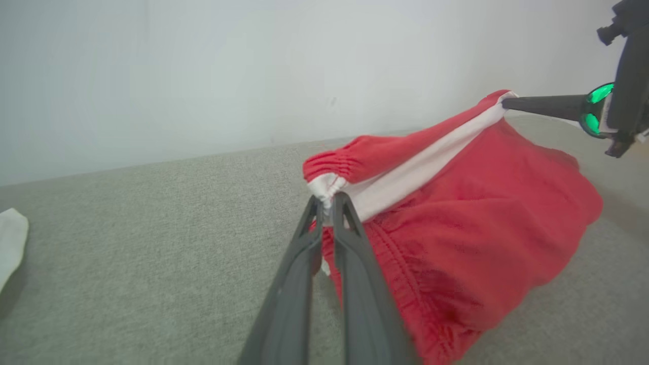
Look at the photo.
| point <339, 52> farther than point <206, 36> by | 3.0 in |
| measured distance point <550, 86> to point <296, 34> | 28.7 in |
| point <136, 158> range from camera | 15.8 in |
| point-to-point distance point <136, 158>–point <91, 143> | 2.4 in |
| point <525, 82> / point <206, 36> distance | 29.2 in |
| viewer distance to point <550, 86> | 25.8 in |
